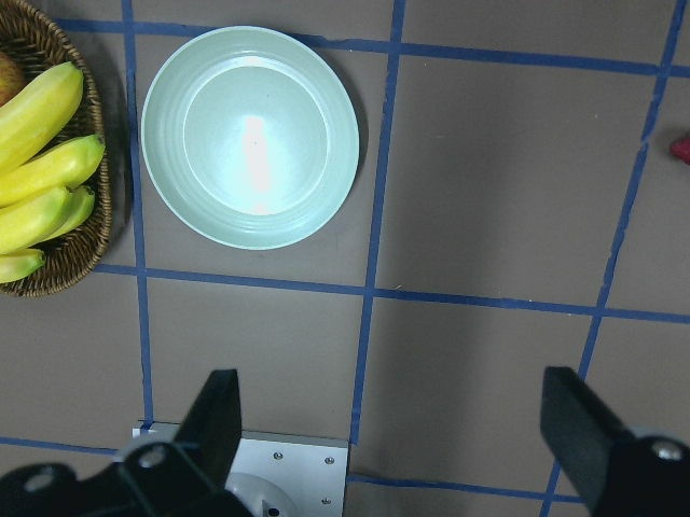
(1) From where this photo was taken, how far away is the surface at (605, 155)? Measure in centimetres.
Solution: The surface at (605, 155) sits about 46.3 centimetres away.
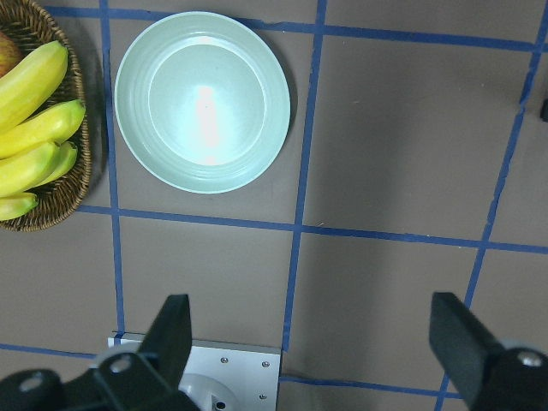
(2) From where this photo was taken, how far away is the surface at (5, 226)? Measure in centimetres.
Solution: The surface at (5, 226) sits about 48.9 centimetres away.
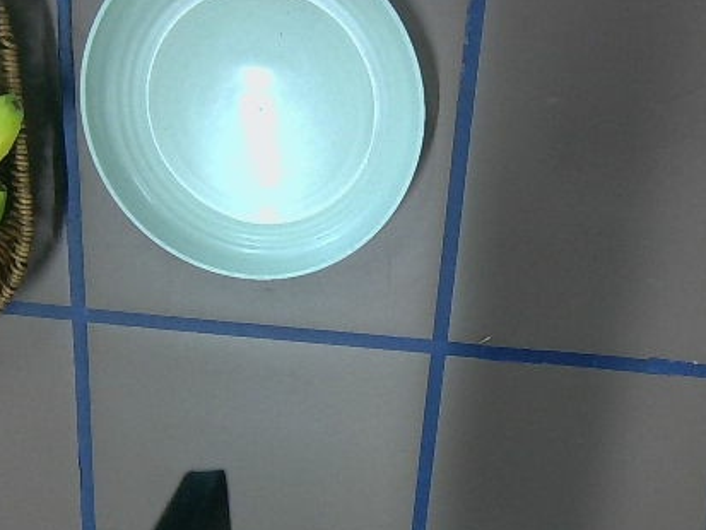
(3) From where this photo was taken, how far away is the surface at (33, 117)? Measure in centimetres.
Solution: The surface at (33, 117) sits about 49.7 centimetres away.
